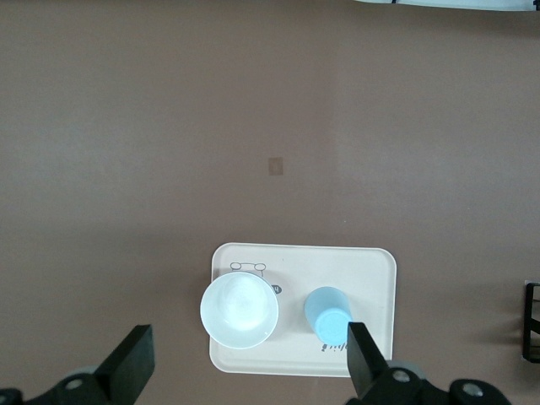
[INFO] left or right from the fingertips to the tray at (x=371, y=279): right
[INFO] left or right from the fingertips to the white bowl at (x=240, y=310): left
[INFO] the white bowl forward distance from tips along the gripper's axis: 35.9 cm
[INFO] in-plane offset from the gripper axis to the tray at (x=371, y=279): 17.5 cm right; 9.4 cm down
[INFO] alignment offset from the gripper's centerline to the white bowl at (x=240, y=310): 4.2 cm left; 14.0 cm down
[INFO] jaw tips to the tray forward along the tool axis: 37.5 cm
